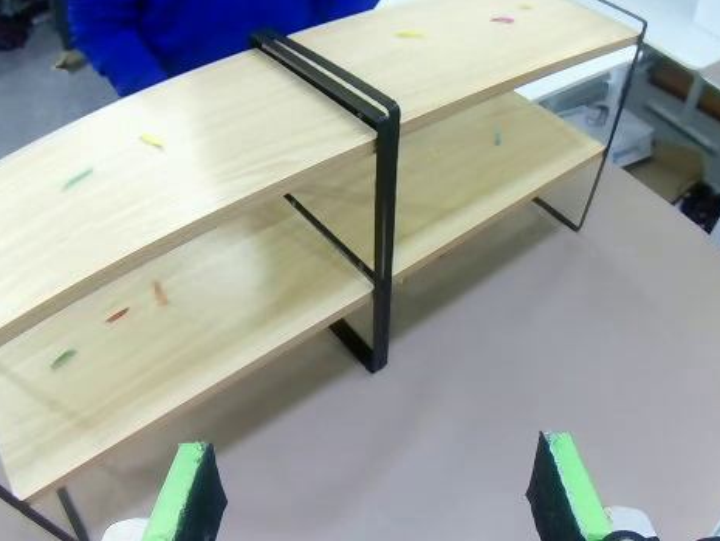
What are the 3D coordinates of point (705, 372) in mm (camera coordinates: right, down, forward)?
(478, 136, 668)

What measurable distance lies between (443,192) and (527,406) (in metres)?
0.274

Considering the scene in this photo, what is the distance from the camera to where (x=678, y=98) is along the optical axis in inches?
107.31

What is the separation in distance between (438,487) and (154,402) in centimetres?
31.6

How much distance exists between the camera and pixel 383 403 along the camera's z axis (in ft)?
2.129

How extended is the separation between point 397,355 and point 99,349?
0.354 metres

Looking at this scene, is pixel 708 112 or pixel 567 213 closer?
pixel 567 213

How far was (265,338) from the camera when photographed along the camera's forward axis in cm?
51.9

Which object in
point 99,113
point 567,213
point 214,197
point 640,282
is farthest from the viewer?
point 567,213

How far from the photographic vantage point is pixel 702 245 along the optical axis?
824 millimetres

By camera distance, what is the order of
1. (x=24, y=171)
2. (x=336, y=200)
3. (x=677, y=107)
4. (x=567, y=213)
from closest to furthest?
(x=24, y=171) < (x=336, y=200) < (x=567, y=213) < (x=677, y=107)

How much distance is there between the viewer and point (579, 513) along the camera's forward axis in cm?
10.1

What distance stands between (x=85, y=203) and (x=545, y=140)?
0.584 metres

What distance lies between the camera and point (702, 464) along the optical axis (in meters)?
0.582

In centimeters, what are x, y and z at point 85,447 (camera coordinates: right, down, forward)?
(-24.4, 15.4, 44.1)

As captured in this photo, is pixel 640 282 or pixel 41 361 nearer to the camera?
pixel 41 361

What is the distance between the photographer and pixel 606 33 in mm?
572

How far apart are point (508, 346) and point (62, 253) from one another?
1.775 feet

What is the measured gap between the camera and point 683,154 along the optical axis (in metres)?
2.202

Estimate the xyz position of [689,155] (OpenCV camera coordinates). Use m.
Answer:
(1.481, -0.536, 2.202)

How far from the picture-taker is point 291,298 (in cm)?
55.1

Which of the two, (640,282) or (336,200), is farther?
(640,282)

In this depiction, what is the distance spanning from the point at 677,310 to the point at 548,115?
343 mm
